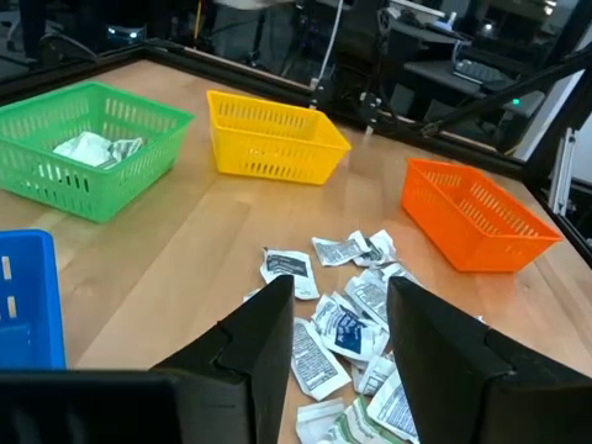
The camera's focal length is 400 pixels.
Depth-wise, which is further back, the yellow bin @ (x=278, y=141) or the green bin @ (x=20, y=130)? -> The yellow bin.
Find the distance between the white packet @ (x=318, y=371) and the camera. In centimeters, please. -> 24 centimeters.
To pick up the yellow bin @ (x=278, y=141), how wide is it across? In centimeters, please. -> 14 centimeters.
